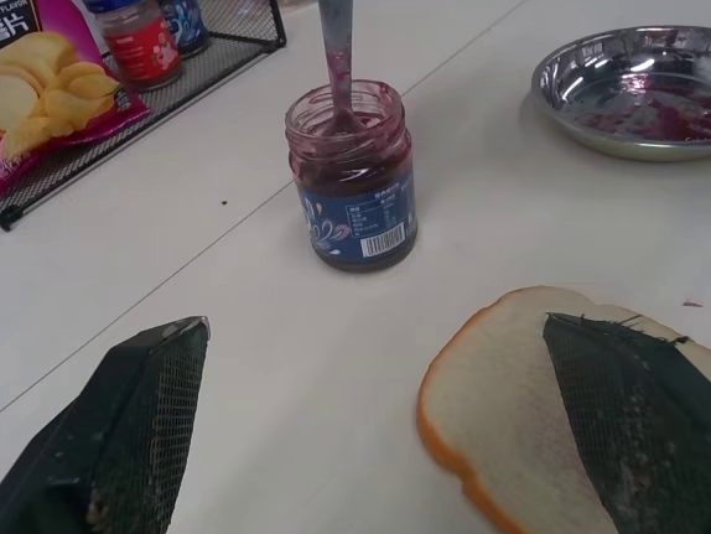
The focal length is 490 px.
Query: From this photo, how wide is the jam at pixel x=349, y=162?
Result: It's about 54 mm across.
